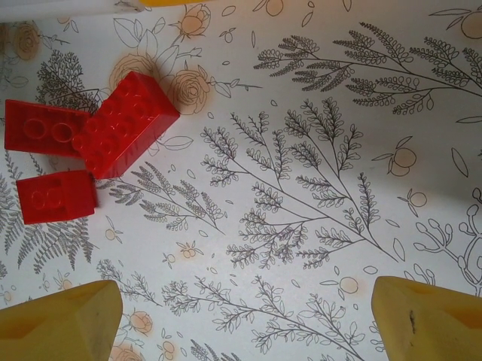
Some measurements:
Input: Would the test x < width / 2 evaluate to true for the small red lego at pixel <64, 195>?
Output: yes
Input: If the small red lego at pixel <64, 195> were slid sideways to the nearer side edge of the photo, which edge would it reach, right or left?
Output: left
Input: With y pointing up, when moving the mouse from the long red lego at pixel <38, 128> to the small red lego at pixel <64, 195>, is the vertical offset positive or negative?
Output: negative
